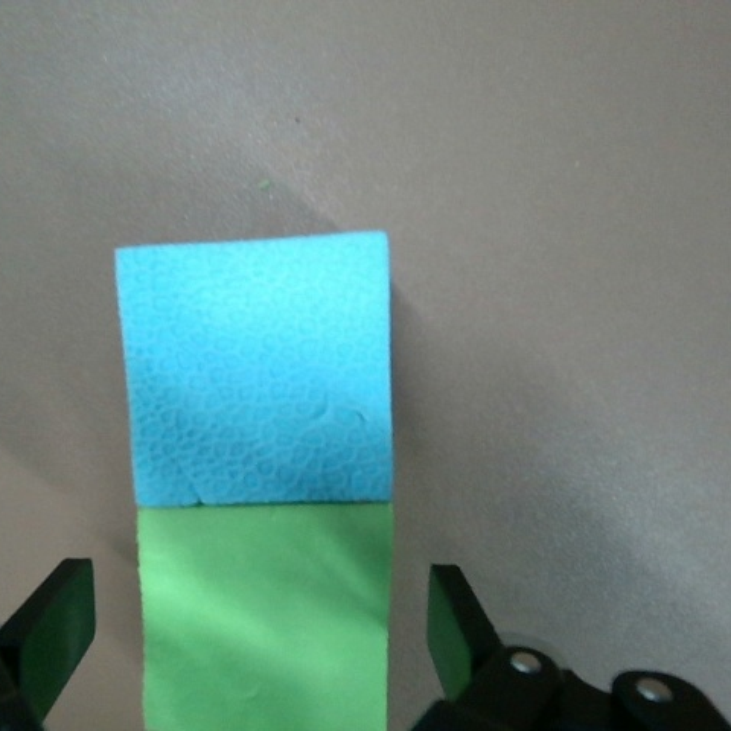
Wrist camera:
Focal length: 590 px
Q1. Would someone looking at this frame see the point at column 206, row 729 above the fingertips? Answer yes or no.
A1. no

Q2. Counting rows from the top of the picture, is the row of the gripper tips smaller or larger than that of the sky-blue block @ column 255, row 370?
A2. larger

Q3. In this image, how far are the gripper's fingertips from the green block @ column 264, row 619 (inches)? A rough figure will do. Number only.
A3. 1

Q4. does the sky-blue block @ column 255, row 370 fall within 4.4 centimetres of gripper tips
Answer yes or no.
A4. no

